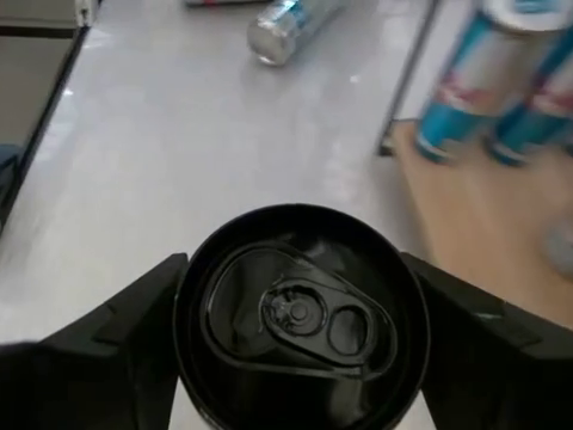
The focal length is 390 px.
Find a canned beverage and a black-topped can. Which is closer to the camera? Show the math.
Canned beverage: at (283, 28), depth: about 42.4 cm
Black-topped can: at (301, 315), depth: about 8.4 cm
Comparison: 8.4 < 42.4
Answer: black-topped can
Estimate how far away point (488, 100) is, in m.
0.269
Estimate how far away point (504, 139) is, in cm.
32.0
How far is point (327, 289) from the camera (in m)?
0.086
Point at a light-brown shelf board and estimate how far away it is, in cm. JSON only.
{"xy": [490, 204], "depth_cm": 31.8}
